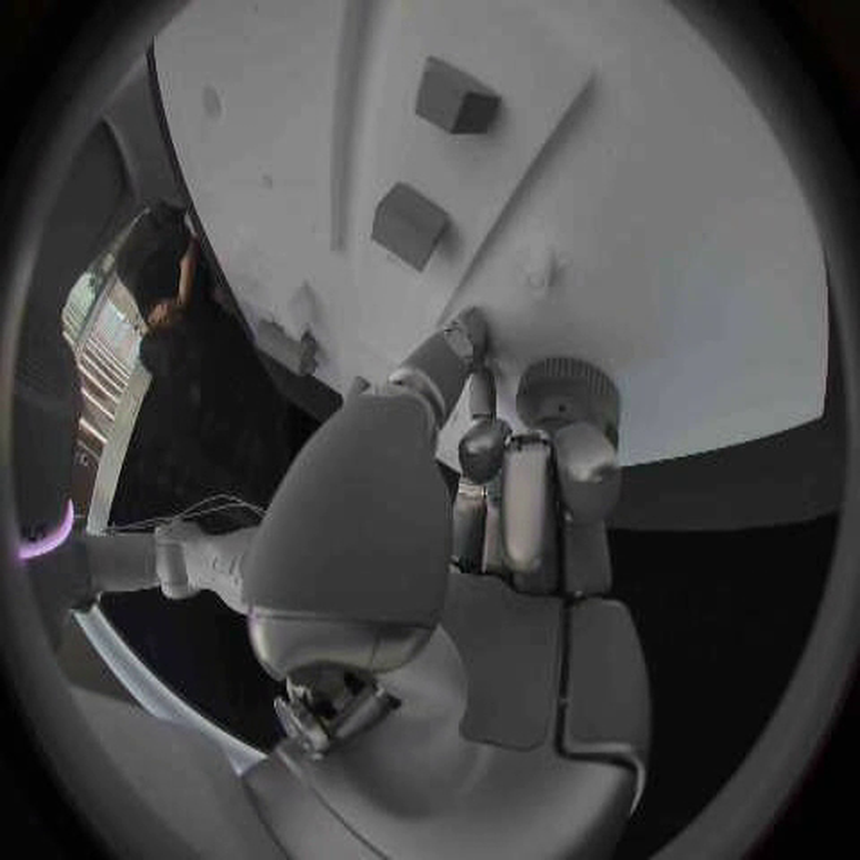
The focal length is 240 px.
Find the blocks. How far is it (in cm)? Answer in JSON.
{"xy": [409, 224], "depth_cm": 6.7}
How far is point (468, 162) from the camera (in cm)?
5.8
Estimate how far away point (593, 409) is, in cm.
10.3
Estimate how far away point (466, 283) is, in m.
0.10
